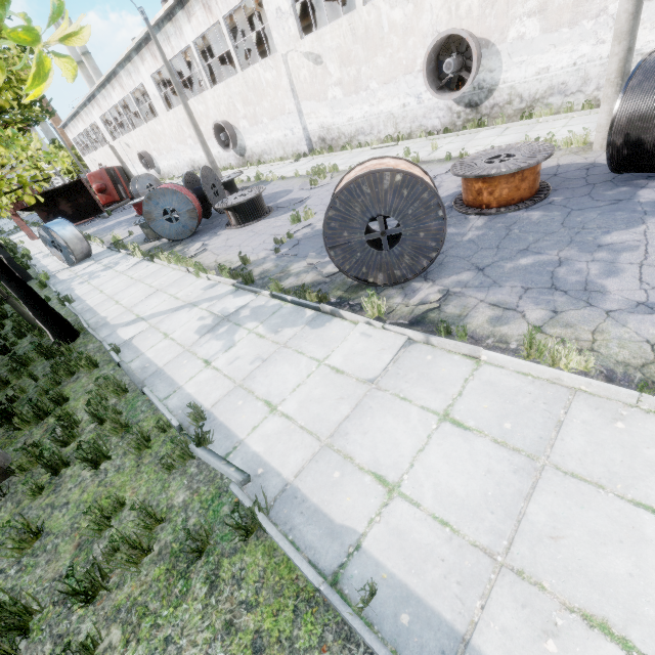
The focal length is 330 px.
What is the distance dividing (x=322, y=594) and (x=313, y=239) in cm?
811

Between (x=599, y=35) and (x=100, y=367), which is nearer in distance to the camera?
(x=100, y=367)

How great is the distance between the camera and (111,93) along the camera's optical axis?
111 ft

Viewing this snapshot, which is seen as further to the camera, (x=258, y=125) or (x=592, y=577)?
(x=258, y=125)

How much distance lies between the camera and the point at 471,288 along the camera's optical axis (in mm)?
5453

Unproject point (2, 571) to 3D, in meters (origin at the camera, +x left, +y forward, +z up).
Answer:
(3.81, 3.84, -2.86)

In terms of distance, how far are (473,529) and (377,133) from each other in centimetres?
1856

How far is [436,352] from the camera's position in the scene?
14.9 feet

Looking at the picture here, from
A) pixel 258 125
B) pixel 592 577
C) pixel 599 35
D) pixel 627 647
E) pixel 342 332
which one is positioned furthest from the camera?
pixel 258 125

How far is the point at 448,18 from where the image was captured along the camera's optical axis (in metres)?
12.4

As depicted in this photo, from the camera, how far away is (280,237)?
31.4ft

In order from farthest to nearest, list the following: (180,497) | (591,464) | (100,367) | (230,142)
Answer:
(230,142) → (100,367) → (180,497) → (591,464)

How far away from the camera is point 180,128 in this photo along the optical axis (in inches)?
1142

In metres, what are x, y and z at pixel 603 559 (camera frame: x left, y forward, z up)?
(-2.05, 2.43, -1.72)

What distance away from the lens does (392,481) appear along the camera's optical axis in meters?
3.34

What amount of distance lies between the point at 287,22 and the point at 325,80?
10.8ft

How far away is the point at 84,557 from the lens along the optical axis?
368 cm

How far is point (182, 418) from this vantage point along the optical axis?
16.5 ft

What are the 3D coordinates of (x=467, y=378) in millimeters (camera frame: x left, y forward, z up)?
(-1733, 4062, -628)

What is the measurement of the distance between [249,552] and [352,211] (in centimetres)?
483

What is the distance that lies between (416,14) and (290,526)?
58.2 feet

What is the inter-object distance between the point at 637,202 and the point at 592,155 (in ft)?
10.5

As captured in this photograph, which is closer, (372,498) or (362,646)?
(362,646)
